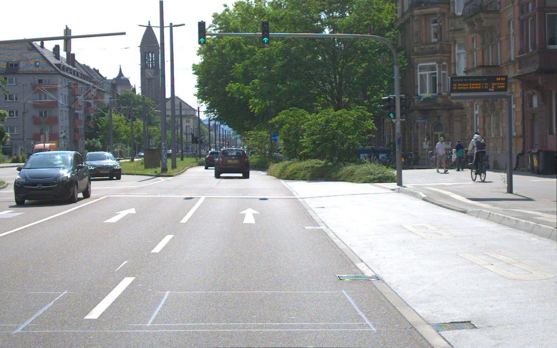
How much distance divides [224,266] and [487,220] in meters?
8.01

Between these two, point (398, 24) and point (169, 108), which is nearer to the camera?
point (169, 108)

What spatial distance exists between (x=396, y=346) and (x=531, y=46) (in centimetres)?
3715

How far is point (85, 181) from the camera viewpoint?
28.2m

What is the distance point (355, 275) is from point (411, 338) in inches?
167

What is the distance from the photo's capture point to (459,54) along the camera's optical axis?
72.8m

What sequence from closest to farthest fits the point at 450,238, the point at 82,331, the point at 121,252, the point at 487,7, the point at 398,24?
the point at 82,331 < the point at 121,252 < the point at 450,238 < the point at 487,7 < the point at 398,24

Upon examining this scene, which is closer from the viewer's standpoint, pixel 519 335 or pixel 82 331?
pixel 519 335

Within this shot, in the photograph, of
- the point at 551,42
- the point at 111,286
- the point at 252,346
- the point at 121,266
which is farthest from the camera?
the point at 551,42

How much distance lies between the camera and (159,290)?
11.0 metres

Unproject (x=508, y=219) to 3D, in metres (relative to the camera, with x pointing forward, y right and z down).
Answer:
(18.33, 4.27, 0.91)

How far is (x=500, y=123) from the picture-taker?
54.5m

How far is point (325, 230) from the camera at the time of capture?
19.2 m

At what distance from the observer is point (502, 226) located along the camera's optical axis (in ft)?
59.1

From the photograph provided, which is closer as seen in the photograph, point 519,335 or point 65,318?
point 519,335

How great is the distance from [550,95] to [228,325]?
3688 cm

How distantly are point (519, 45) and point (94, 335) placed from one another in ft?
146

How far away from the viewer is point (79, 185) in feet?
92.3

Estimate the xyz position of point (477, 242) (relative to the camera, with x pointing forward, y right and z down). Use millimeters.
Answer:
(15366, 3096, 1113)

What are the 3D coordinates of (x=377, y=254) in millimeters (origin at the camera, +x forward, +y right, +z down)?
(14670, 1493, 1236)

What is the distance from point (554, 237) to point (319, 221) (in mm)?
7172

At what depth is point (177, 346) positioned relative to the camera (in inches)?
307

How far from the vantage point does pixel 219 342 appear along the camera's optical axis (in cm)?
797
